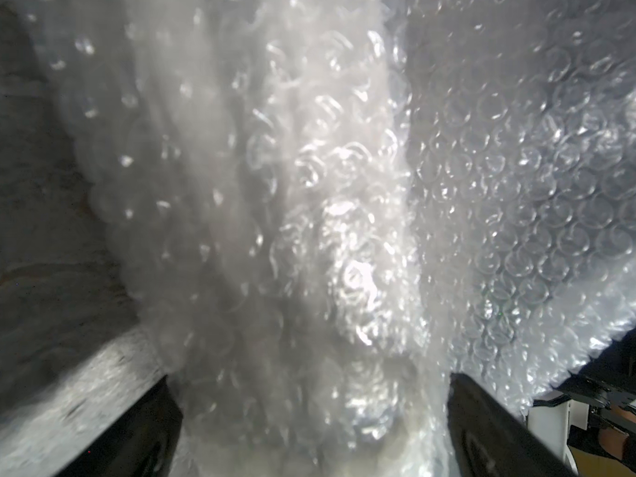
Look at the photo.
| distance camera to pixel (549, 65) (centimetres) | 8.6 |
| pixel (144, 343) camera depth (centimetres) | 11.9 |
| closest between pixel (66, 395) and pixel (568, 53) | pixel (568, 53) |
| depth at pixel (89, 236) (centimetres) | 10.3 |
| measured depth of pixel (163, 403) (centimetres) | 8.6 |
